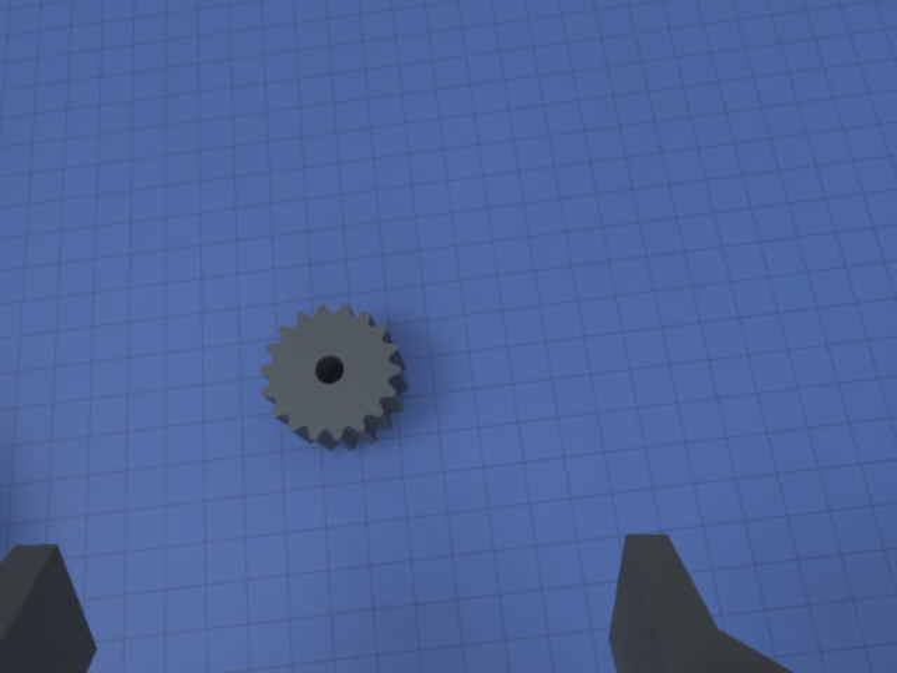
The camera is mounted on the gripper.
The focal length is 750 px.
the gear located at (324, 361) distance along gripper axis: 6.1 centimeters
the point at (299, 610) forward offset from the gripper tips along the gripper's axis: 3.3 centimeters
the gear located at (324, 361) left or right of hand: left
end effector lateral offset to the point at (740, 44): right 9.1 centimeters
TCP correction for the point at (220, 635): left 3.3 centimeters, then down 4.8 centimeters
